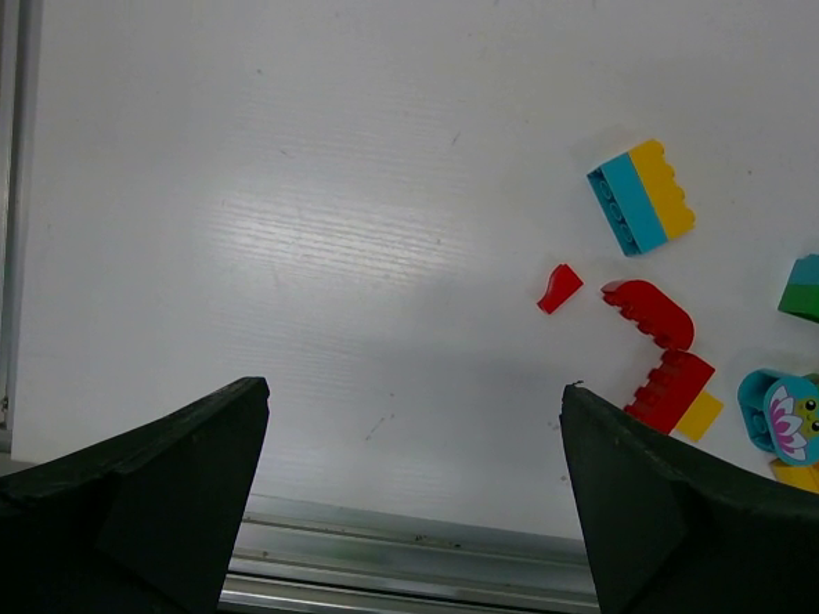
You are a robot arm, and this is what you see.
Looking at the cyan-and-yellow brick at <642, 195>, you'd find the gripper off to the left in this shot.
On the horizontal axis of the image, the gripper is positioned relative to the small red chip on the left.
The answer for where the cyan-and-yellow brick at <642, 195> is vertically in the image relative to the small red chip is up.
